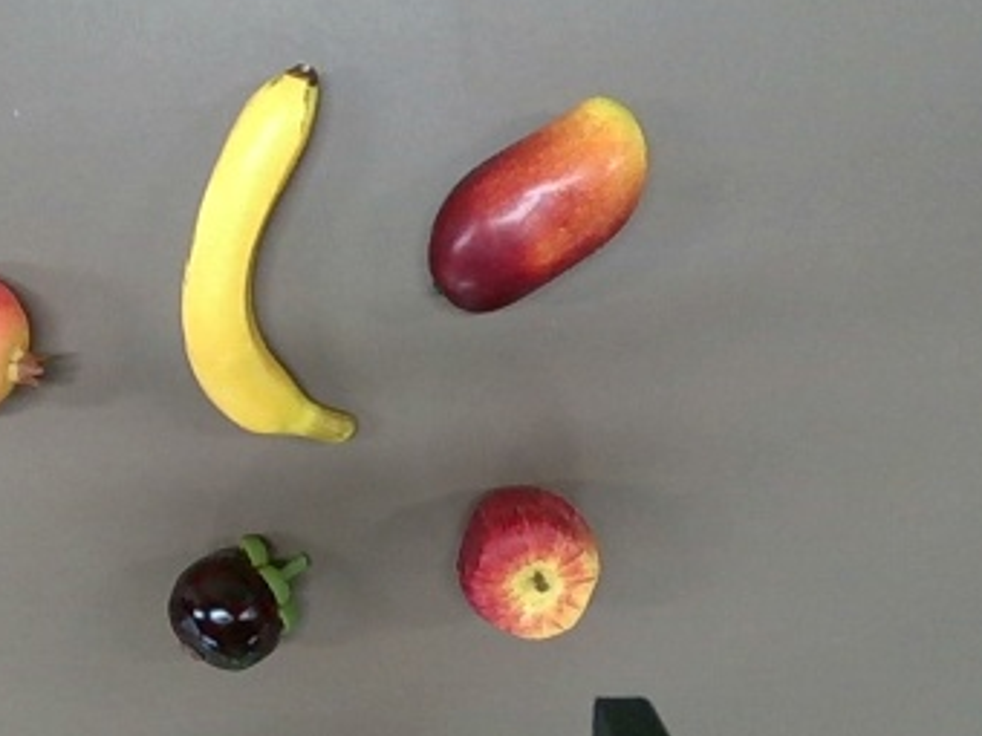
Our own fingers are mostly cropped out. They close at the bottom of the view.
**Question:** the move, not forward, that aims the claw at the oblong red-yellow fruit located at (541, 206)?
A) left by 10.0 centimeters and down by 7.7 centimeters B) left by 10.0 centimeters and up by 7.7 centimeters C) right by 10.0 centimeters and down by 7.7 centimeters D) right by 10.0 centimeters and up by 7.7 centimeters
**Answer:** D

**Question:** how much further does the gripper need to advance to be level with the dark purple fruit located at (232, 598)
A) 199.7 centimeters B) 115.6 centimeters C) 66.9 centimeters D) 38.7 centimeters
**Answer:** D

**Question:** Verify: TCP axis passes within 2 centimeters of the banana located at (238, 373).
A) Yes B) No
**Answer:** B

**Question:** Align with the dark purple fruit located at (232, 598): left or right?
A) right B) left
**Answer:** B

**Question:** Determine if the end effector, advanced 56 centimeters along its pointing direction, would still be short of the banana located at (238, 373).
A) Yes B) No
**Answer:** B

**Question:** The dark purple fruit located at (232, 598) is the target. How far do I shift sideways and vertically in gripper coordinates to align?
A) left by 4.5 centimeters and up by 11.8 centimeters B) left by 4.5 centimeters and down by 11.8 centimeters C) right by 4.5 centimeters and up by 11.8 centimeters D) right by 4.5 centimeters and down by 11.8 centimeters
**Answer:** B

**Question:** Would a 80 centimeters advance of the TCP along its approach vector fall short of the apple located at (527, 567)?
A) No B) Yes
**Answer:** A

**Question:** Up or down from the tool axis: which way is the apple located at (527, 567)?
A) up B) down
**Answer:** B

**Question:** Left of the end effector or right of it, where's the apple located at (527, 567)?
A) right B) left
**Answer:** A

